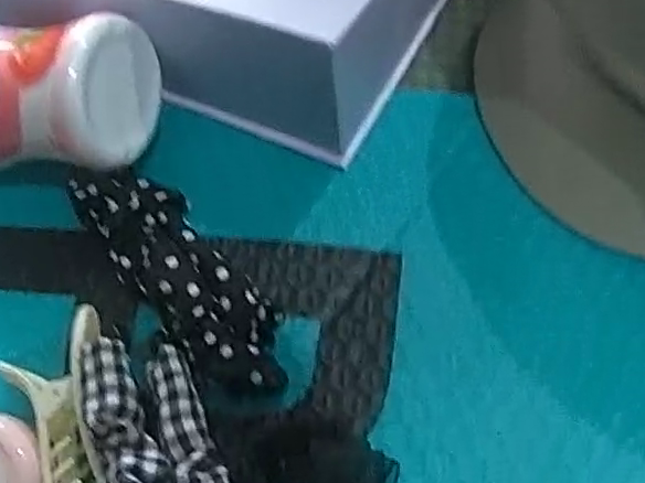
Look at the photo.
Which way the pink gum bottle moves to reach the polka-dot scrunchie, left or right in the image: right.
The side of the image the pink gum bottle must move toward to reach the open lavender box at pixel (368,84) is the right.
The way the pink gum bottle must go, vertically in the frame, to land at the polka-dot scrunchie is down.
Along the image's vertical axis, the open lavender box at pixel (368,84) is displaced from the polka-dot scrunchie in this direction: up.
